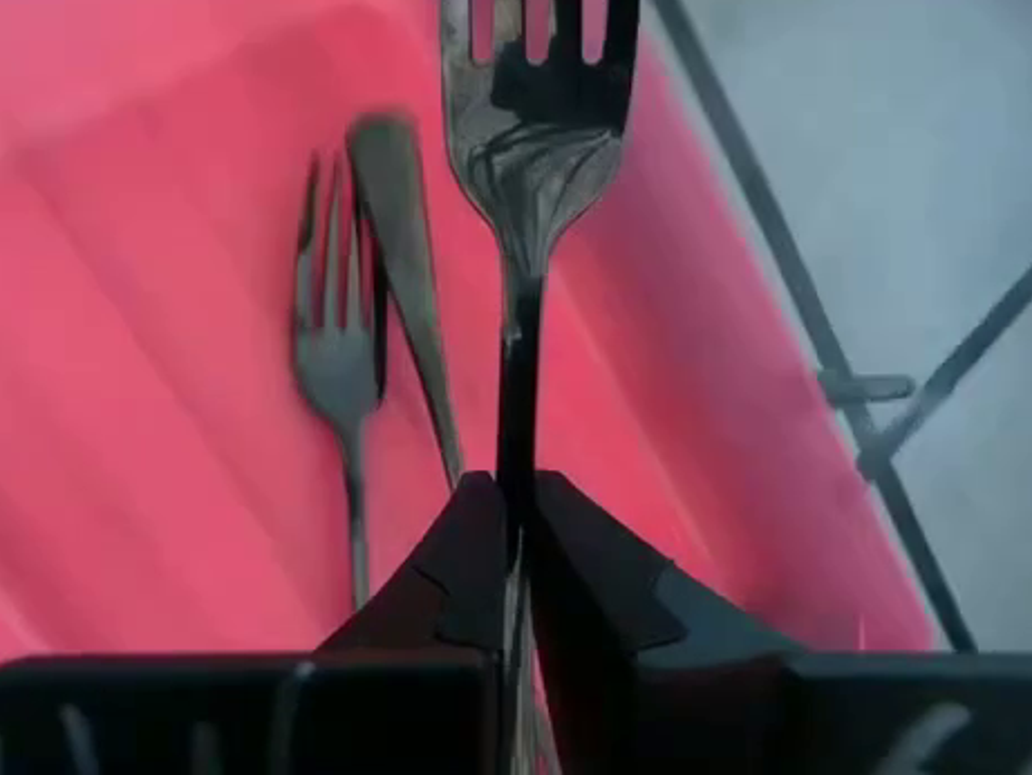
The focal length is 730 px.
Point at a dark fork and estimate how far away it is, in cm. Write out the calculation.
Location: (336, 372)
Opposite edges: (301, 387), (379, 379)
Size in pixels = √((379 - 301)² + (387 - 379)²) = 78 px
Real size ≈ 2.2 cm
Distance from the camera = focal length · real size / size in pixels = 730 · 2.2 / 78 = 20.6 cm
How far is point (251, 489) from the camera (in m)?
0.188
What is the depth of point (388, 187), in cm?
20.2
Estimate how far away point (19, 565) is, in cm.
16.5
